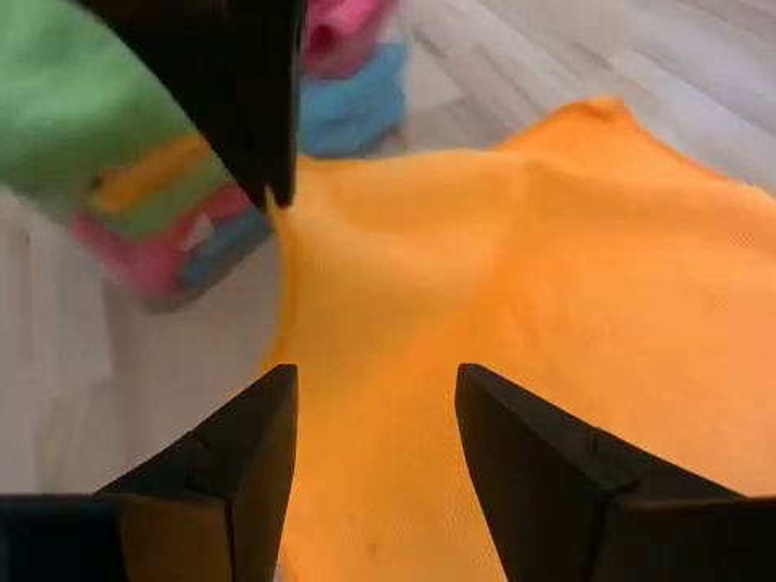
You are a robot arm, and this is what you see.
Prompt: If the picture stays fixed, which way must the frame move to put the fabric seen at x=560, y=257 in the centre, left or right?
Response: right

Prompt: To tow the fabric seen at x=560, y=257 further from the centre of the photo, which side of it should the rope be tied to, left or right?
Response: right

